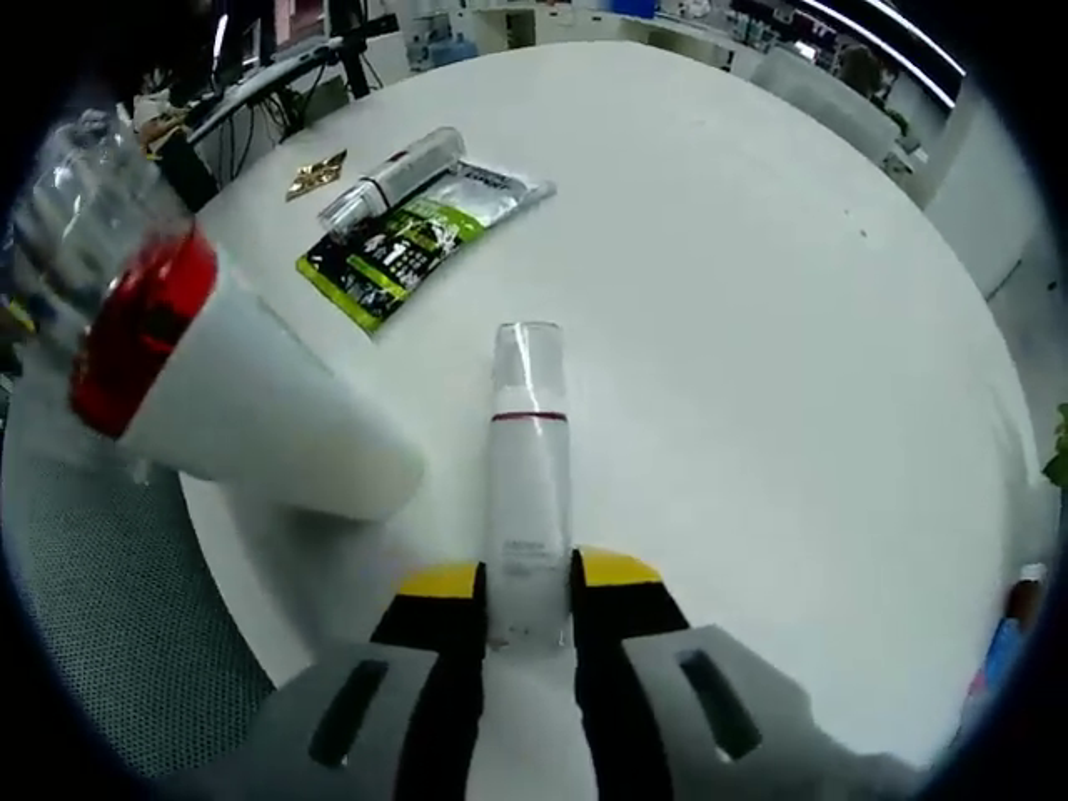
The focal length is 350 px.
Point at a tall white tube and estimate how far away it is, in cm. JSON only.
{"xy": [528, 546], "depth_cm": 10.3}
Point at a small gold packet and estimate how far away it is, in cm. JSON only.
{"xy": [321, 174], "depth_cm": 25.2}
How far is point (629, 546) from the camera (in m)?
0.127
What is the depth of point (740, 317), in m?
0.167
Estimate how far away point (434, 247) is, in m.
0.188
